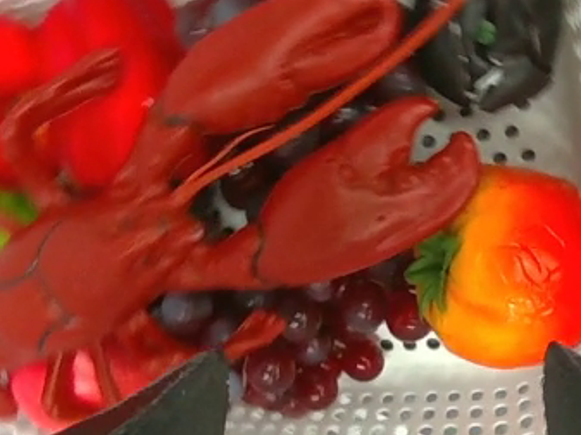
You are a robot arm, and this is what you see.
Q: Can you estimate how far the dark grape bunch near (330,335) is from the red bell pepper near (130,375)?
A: 3.5 in
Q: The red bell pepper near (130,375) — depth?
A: 11.4 in
